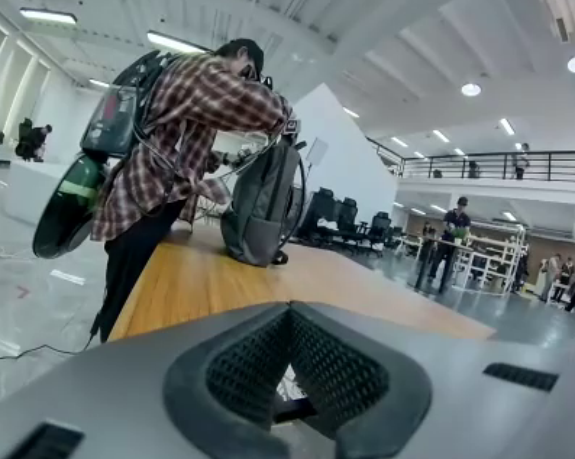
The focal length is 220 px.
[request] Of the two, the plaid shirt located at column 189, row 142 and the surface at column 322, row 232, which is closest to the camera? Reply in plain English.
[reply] When the plaid shirt located at column 189, row 142 and the surface at column 322, row 232 are compared by distance to the camera, the closer is the plaid shirt located at column 189, row 142.
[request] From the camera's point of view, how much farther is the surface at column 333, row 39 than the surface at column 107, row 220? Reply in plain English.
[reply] The range offset of the surface at column 333, row 39 beyond the surface at column 107, row 220 is 142.3 cm.
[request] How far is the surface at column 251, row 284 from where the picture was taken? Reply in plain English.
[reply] The surface at column 251, row 284 appears at a camera distance of 56.7 cm.
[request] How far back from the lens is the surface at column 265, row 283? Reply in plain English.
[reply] As far as I can tell, the surface at column 265, row 283 is 60.4 cm from the camera.
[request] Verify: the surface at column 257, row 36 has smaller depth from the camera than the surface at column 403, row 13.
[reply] nope
